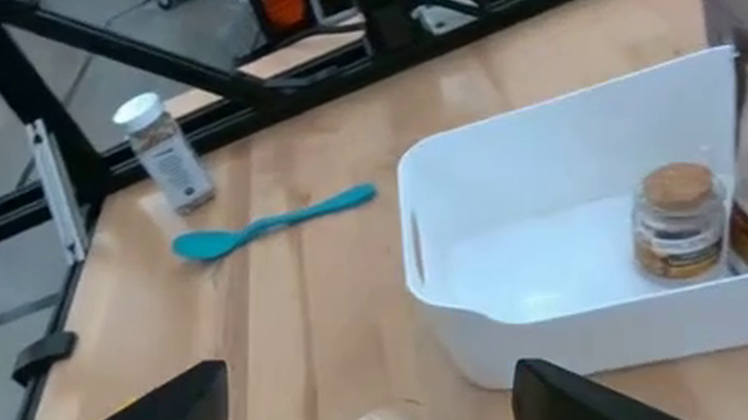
If you set aside whichever of the spoon seen at (x=204, y=245) and the small jar seen at (x=681, y=196) is farther from the camera, is the small jar seen at (x=681, y=196) what remains?
yes
From the camera's view, which side of the small jar seen at (x=681, y=196) faces away from the spoon seen at (x=204, y=245), left or right, so a sideways reach there won't hit the spoon seen at (x=204, y=245)?
right
Imagine showing someone this image flipped left-to-right; which object would they see farther right, the spoon seen at (x=204, y=245) or the small jar seen at (x=681, y=196)?
the spoon
